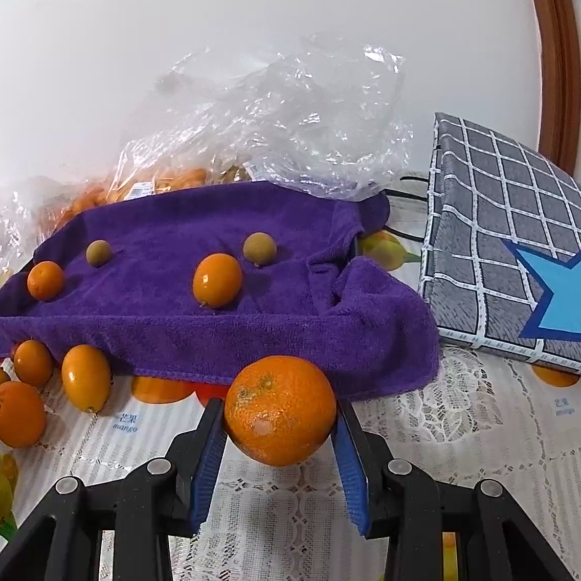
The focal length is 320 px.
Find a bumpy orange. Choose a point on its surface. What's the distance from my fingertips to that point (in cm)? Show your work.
Where the fingertips would meet: at (280, 414), depth ≈ 12.9 cm
Bumpy orange: at (280, 404), depth ≈ 9.9 cm
Forward = object depth - fingertip depth = 9.9 - 12.9 = -3.0 cm
Right of the fingertips ≈ -0.1 cm
Down from the fingertips ≈ -1.2 cm
Straight-line distance = sqrt(forward^2 + right^2 + down^2) = sqrt((-3.0)^2 + (-0.1)^2 + (-1.2)^2) = 3.2 cm
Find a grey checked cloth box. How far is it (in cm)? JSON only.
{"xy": [530, 272], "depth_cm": 17.5}
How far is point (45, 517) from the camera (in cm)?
4.8
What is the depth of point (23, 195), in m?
0.308
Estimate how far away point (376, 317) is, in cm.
13.7
